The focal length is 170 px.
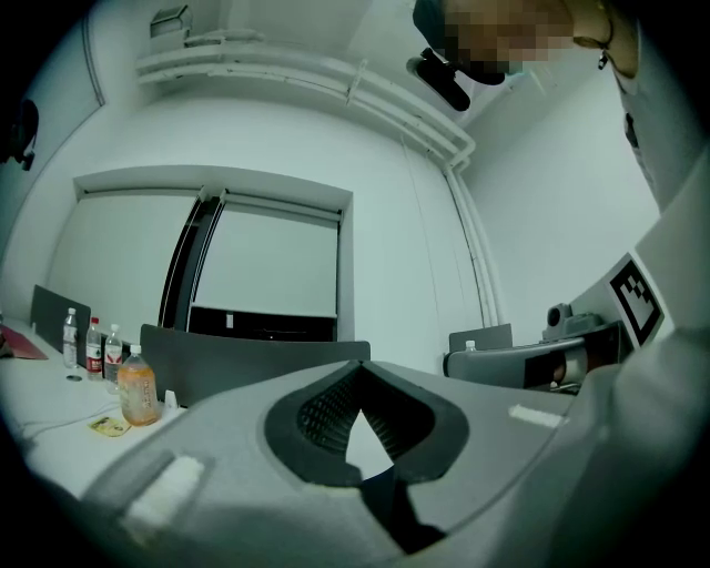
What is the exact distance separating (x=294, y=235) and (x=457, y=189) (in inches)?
62.71

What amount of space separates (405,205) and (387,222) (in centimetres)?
25.5

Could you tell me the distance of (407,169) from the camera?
4.011 ft

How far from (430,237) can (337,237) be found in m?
0.620

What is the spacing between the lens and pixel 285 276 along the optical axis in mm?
784

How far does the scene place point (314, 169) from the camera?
32.05 inches

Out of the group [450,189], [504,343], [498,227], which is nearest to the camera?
[504,343]

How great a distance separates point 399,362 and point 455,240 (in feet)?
3.389

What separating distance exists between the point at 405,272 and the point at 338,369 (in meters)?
0.822

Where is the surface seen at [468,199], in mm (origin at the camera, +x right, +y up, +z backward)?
(1150, 842, -1448)

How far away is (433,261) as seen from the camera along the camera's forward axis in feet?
3.283

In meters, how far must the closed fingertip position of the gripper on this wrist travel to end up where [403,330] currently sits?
0.710

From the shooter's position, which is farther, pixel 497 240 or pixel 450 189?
pixel 450 189

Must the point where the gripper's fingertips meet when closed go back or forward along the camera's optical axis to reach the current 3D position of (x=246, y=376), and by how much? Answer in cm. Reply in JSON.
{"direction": "forward", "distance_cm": 29.1}

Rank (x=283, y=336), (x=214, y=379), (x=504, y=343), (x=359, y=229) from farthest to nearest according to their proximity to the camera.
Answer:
(x=504, y=343)
(x=359, y=229)
(x=283, y=336)
(x=214, y=379)

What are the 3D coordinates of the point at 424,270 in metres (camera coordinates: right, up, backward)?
(0.391, 0.060, -0.939)

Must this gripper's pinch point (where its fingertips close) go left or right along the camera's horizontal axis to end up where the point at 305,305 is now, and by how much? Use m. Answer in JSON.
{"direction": "left", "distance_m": 0.258}

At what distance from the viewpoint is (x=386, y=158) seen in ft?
3.772

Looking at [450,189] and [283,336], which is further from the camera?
[450,189]

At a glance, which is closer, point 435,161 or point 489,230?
point 489,230

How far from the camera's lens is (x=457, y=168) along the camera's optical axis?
1550 mm

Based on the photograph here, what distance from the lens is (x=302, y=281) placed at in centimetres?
81.2

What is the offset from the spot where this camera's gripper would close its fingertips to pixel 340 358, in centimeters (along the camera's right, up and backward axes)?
(-6.5, -20.6, -41.1)

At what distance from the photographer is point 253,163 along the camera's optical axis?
0.670m

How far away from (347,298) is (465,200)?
165.7 cm

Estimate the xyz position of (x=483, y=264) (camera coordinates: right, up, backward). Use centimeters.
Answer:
(100.2, 12.6, -115.2)

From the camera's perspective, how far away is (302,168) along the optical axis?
0.782 metres
